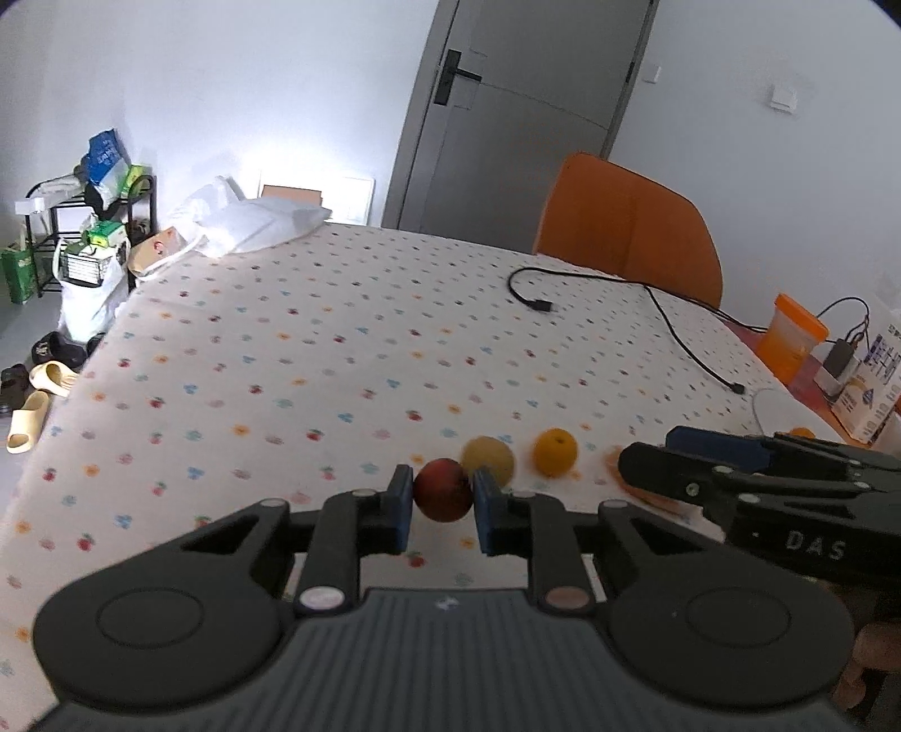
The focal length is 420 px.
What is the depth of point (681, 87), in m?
1.085
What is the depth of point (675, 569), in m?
0.061
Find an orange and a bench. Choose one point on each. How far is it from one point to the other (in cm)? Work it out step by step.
Orange: pixel (555, 452), depth ≈ 20.7 cm
Bench: pixel (338, 349), depth ≈ 25.6 cm
Offset in the image plane ≈ 13.5 cm
Depth offset = 25.6 - 20.7 = 4.9 cm
Total distance = √(offset in the image plane² + depth offset²) = √(13.5² + 4.9²) = 14.4 cm
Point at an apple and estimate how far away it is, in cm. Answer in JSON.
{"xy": [444, 490], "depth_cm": 13.4}
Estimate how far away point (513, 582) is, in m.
0.160
